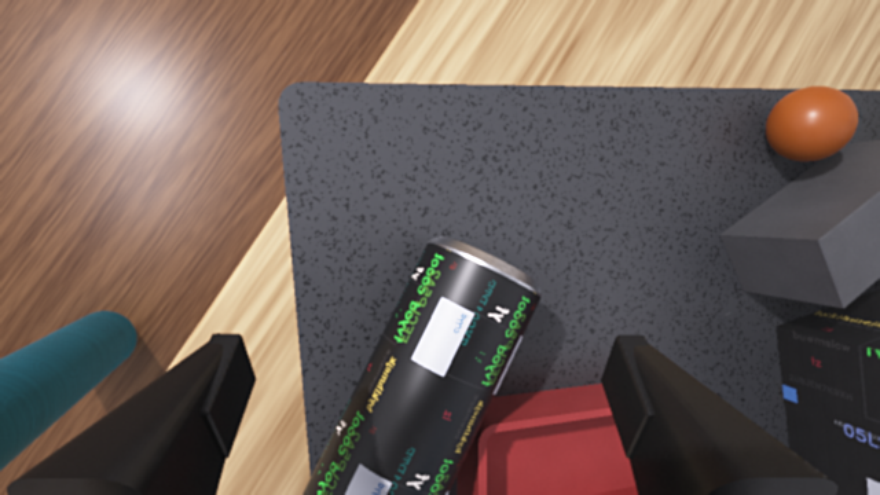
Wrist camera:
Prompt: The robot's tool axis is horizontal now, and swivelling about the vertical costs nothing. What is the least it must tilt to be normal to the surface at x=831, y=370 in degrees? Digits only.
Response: 0

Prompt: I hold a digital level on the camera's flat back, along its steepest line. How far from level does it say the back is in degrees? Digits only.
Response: 17

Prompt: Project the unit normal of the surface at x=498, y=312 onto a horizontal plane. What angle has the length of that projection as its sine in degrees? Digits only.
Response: 4

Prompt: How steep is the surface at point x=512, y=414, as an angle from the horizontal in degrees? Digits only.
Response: 89

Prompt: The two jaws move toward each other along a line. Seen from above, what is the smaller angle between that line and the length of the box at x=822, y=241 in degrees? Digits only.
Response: 31

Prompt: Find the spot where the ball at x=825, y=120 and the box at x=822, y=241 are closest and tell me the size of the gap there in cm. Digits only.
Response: 1.3

